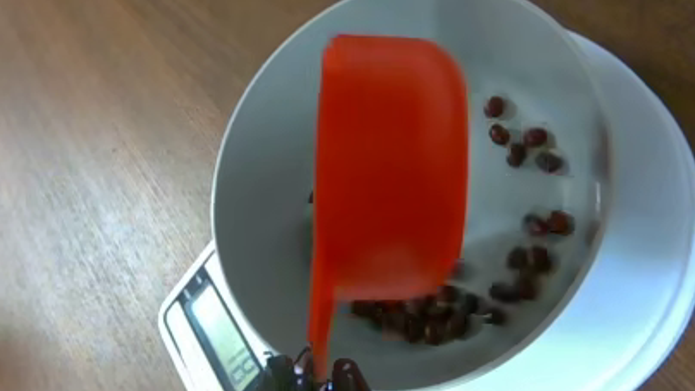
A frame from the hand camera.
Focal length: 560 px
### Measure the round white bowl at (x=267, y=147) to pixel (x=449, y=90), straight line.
Close to 9.6 centimeters.

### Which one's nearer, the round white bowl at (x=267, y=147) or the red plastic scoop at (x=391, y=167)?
The red plastic scoop is closer to the camera.

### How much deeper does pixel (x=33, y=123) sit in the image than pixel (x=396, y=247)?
Looks like 29.4 centimeters.

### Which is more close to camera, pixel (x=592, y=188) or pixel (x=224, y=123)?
Pixel (x=592, y=188), I think.

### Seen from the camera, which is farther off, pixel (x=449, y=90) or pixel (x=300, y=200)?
It's pixel (x=300, y=200).

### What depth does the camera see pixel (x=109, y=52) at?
37.7 centimeters or so.

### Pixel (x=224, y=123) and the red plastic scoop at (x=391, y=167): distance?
It's about 22.1 centimeters.

